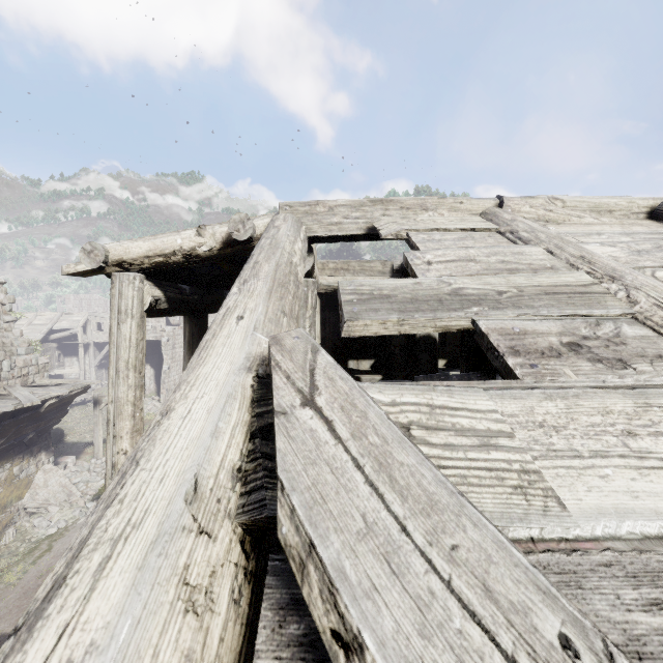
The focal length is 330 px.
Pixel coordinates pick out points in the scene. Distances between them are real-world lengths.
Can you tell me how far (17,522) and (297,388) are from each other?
2056cm

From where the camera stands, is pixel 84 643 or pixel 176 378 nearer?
pixel 84 643

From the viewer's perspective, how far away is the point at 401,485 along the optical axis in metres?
0.86

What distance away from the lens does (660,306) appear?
1.91 meters

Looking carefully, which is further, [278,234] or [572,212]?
[572,212]

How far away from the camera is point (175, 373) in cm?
3141

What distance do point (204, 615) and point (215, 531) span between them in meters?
0.18

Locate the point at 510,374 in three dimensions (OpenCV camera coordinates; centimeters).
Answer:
(86, 21, 159)

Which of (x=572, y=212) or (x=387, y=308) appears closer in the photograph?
(x=387, y=308)

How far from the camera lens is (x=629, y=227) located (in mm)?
3615

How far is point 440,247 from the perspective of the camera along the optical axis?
307cm

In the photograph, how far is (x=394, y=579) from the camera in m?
0.65

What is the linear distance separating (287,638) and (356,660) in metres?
0.24

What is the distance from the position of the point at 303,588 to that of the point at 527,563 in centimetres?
51

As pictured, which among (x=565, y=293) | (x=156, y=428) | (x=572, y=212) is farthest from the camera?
(x=572, y=212)

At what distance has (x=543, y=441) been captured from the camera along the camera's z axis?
118 centimetres

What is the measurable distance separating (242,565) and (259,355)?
0.84m

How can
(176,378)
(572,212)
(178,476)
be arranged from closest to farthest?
(178,476), (572,212), (176,378)

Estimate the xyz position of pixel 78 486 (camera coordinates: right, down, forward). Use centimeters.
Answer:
(-1281, 783, 1677)

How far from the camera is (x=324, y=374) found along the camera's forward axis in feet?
3.97

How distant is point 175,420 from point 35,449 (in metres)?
20.1

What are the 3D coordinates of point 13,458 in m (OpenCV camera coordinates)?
(-13.64, 5.45, 14.24)

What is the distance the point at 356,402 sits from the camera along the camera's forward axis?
111 cm
